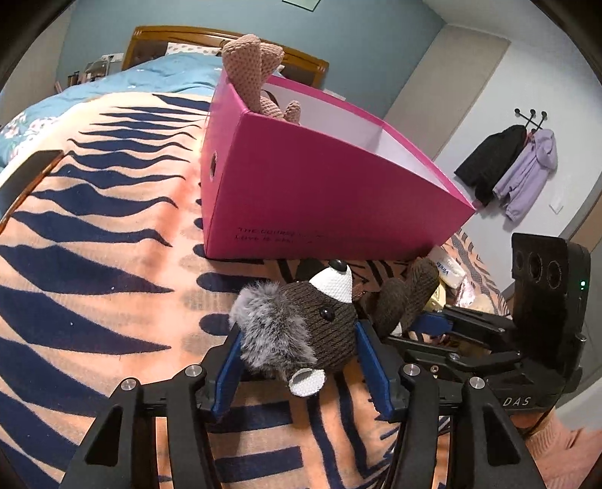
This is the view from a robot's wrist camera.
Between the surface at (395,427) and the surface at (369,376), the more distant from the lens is the surface at (395,427).
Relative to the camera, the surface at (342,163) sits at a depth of 12.9 cm.
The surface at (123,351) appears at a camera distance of 8.9 cm.
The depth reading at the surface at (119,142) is 20.7 cm.
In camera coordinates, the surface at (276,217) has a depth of 15.0 cm.
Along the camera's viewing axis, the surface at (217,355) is 8.2 cm out.
